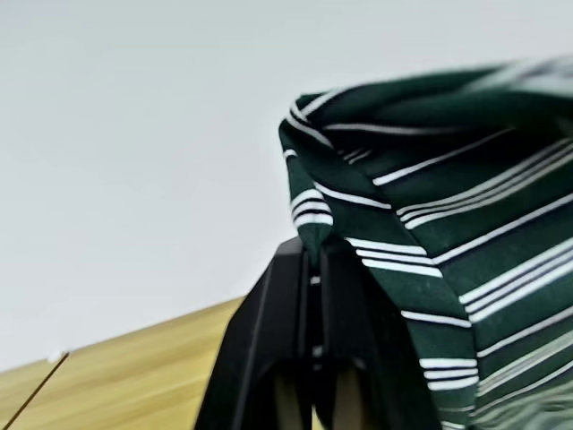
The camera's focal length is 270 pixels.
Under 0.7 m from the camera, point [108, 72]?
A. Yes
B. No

A

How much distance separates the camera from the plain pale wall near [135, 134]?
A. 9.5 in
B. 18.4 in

B

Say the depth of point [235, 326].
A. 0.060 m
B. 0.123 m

A

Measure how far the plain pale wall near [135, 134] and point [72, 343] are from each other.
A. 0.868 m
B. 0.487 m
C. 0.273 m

B

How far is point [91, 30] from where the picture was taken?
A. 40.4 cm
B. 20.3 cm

A

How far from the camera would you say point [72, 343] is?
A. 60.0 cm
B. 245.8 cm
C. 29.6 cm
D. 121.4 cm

A

